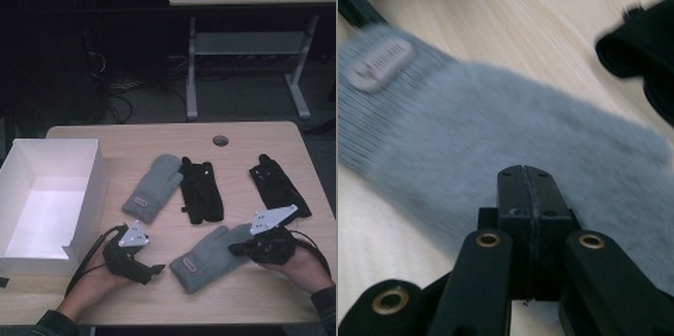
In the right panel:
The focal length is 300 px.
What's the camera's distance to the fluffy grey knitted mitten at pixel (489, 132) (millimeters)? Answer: 151 millimeters
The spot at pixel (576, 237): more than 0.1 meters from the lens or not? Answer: no
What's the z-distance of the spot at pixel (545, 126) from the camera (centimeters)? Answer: 15 centimeters
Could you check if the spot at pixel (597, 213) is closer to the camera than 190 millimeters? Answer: yes
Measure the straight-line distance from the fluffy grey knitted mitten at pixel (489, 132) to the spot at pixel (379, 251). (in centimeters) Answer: 8 centimeters
